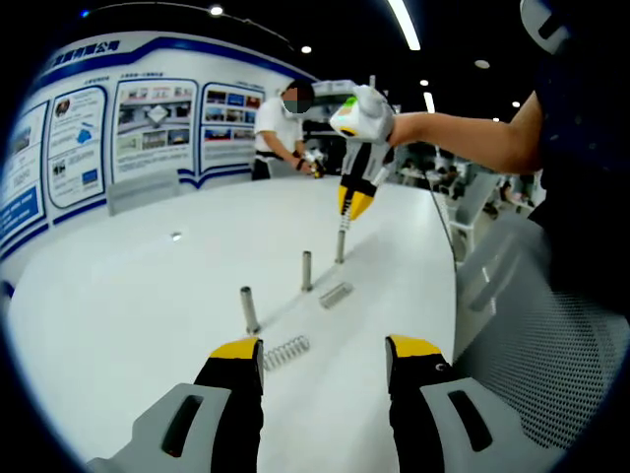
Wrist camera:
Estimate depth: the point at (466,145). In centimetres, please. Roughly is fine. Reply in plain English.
Seen from the camera, the point at (466,145) lies at a depth of 25 centimetres.

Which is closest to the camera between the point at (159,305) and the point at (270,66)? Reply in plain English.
In the comparison between the point at (159,305) and the point at (270,66), the closer to the camera is the point at (159,305).

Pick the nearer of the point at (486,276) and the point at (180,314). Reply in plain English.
Of the point at (486,276) and the point at (180,314), nearest the camera position is the point at (180,314).

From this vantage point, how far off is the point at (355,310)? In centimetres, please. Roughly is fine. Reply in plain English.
The camera depth at the point at (355,310) is 26 centimetres.

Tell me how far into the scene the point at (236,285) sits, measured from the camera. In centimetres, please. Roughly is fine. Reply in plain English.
The image puts the point at (236,285) at a depth of 29 centimetres.

